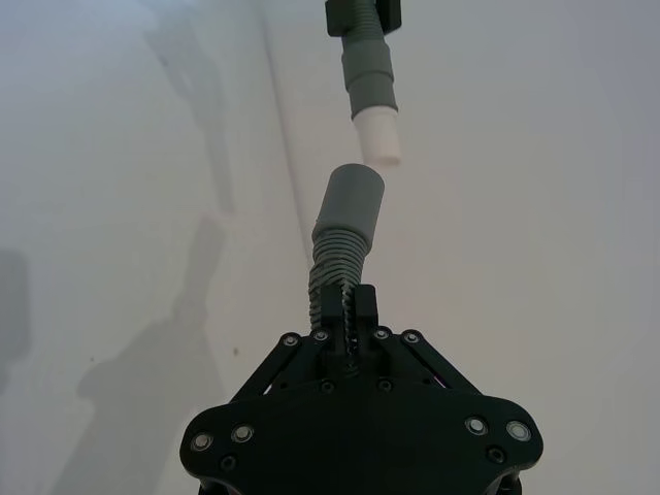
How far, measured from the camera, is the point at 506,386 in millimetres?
410

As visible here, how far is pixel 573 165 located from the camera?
419 mm

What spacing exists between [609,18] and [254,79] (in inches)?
14.58

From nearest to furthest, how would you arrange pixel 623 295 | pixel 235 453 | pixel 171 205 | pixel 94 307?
pixel 235 453
pixel 94 307
pixel 171 205
pixel 623 295

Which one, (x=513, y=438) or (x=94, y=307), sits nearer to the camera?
(x=513, y=438)

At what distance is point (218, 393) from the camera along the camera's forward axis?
0.238 meters

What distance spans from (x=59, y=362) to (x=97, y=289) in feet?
0.126

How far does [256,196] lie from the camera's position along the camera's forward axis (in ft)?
1.138

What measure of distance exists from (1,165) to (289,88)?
1.105 feet

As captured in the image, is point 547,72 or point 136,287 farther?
point 547,72

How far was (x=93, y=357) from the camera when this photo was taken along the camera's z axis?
7.16 inches

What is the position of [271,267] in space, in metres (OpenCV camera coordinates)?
(-0.049, 0.017, 0.333)

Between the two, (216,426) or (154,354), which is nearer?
(216,426)

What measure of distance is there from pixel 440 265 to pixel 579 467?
23.2 centimetres

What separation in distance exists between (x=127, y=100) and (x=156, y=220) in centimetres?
7.9

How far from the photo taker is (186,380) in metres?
0.222

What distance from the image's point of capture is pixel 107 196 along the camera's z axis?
0.716 ft

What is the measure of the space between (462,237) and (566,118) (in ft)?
0.538

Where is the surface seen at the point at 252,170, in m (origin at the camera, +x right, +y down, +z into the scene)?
(-0.070, -0.067, 0.354)

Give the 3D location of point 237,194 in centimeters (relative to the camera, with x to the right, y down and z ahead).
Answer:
(-7.6, -4.2, 32.5)

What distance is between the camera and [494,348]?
418 millimetres

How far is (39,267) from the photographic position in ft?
0.577

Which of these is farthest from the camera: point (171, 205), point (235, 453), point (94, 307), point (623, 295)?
point (623, 295)
